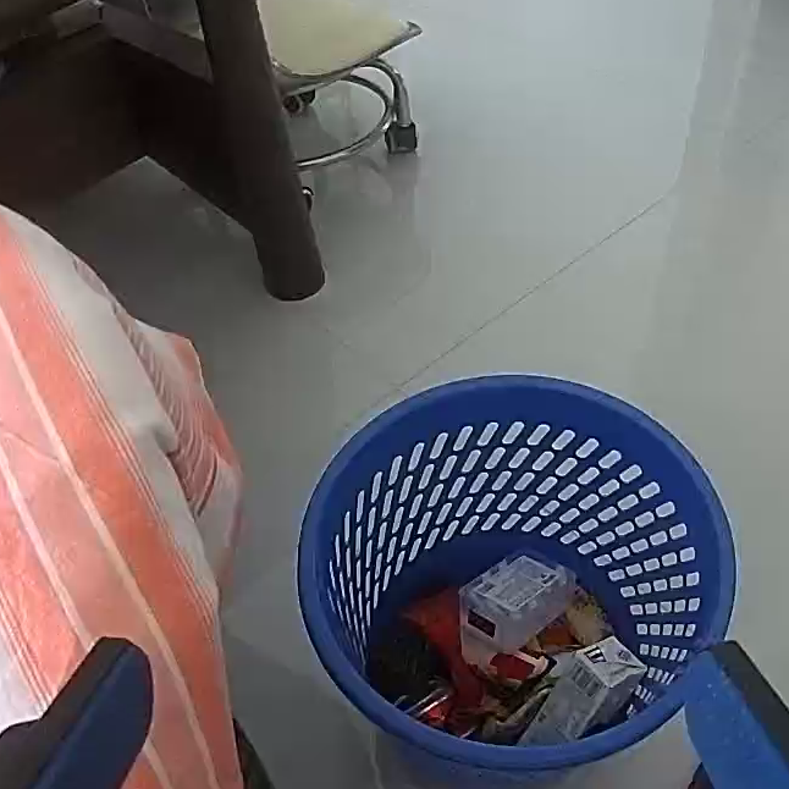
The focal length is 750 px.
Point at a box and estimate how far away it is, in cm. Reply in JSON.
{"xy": [520, 595], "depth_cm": 54.4}
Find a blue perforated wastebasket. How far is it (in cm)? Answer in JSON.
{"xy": [465, 474], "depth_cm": 53.3}
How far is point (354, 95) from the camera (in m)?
1.17
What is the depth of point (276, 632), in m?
0.64
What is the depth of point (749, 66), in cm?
127.9
